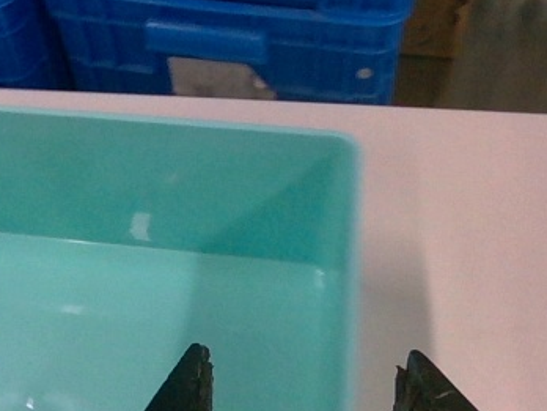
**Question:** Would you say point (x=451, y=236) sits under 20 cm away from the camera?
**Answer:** No

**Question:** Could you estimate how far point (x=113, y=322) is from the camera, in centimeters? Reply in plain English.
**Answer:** The distance from the camera to point (x=113, y=322) is 35 cm.

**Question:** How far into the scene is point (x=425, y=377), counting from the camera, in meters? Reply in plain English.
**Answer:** Point (x=425, y=377) has a depth from the camera of 0.09 m.

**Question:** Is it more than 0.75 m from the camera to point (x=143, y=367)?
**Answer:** No

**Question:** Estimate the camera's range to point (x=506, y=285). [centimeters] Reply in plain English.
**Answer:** The distance between the lens and point (x=506, y=285) is 38 cm.

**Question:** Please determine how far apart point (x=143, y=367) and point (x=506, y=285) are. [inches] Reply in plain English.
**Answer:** The Euclidean distance from point (x=143, y=367) to point (x=506, y=285) measures 9 in.

